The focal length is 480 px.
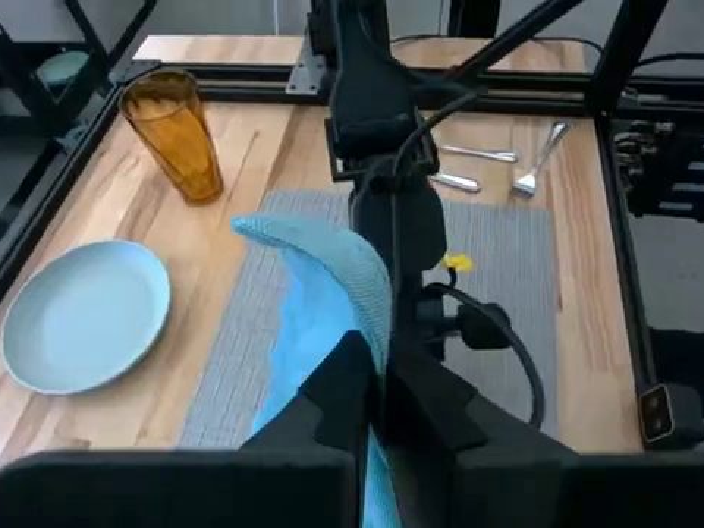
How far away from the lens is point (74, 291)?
0.565 metres

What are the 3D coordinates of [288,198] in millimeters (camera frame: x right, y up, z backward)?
(-85, 86, -627)

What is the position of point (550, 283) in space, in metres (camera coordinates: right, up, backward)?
(0.218, -0.022, -0.532)

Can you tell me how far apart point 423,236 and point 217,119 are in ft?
1.752

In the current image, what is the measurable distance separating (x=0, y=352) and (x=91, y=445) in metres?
0.178

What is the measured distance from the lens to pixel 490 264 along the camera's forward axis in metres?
0.550

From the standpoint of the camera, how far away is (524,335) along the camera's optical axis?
502 mm

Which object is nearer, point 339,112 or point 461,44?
point 339,112

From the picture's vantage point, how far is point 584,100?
2.189ft

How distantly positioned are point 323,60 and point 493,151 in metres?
0.310

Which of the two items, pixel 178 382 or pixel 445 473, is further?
pixel 178 382

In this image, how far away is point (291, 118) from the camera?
28.14 inches

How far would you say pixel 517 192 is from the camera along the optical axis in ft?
1.985

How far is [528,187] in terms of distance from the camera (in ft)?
1.977

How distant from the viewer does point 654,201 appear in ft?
2.255

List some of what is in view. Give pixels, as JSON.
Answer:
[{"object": "napkin", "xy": [324, 294]}]

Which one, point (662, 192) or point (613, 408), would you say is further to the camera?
point (662, 192)

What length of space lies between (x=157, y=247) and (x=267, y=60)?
396mm
